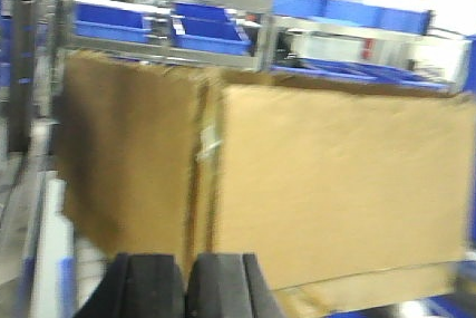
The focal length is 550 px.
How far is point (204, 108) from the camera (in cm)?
39.9
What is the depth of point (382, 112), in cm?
47.5
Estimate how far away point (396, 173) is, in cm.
49.5
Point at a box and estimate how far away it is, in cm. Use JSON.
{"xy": [322, 185], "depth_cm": 45.4}
